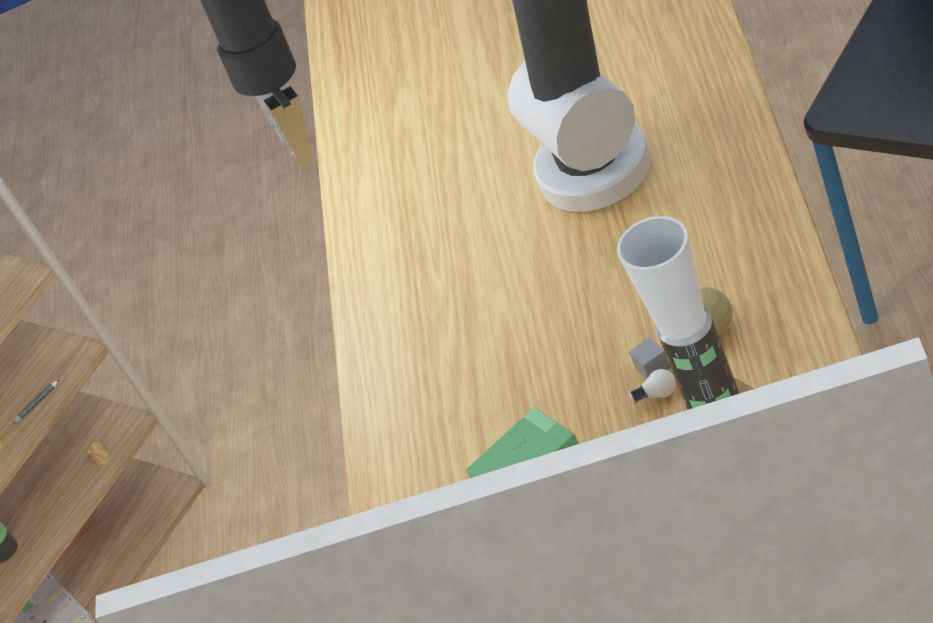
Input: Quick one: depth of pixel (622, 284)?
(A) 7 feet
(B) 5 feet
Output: A
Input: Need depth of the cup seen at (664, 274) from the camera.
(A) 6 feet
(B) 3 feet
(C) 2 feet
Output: A
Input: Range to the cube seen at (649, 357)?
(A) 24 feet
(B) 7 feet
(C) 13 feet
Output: B
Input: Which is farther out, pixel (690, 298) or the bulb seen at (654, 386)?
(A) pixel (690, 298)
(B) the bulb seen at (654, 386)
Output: B
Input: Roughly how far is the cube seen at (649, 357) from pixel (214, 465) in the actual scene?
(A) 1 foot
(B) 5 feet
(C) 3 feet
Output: B
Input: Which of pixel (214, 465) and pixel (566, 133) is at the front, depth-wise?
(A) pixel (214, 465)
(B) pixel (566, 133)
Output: B
